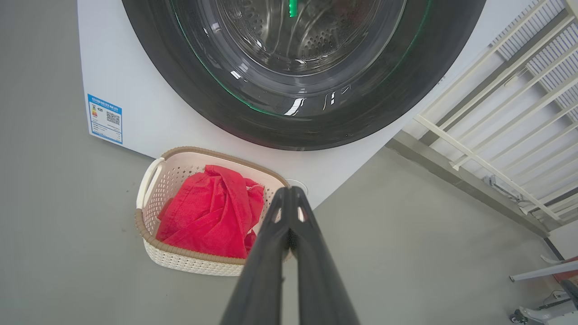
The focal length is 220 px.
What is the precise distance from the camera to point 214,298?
1.460 feet

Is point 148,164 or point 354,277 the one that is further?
point 354,277

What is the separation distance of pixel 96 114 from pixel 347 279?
0.777 m

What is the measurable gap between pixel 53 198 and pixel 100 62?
0.882ft

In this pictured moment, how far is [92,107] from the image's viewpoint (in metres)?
0.433

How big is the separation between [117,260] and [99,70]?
1.159ft

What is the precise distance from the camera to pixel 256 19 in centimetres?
36.4

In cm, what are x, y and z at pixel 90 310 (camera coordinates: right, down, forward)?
(-32.2, 22.6, 33.4)

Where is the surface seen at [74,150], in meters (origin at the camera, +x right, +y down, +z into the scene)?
(-0.469, -0.047, 0.456)

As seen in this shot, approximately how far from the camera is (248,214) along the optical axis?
441 mm

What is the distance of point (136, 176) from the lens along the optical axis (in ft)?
1.646

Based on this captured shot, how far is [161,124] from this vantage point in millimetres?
464

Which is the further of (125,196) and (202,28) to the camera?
(125,196)

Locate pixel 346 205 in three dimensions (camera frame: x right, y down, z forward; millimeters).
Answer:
(235, 137, 901)

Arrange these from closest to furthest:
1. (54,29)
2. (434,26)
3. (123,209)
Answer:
(434,26) < (123,209) < (54,29)

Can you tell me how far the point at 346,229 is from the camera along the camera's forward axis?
0.807 meters

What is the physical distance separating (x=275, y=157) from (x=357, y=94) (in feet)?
0.730

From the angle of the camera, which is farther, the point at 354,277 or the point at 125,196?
the point at 354,277

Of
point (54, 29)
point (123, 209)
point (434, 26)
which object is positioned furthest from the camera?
point (54, 29)

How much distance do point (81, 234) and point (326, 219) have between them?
0.650 meters

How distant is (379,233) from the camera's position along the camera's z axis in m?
0.911

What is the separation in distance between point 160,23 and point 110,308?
0.464 metres

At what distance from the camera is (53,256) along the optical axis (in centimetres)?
34.5
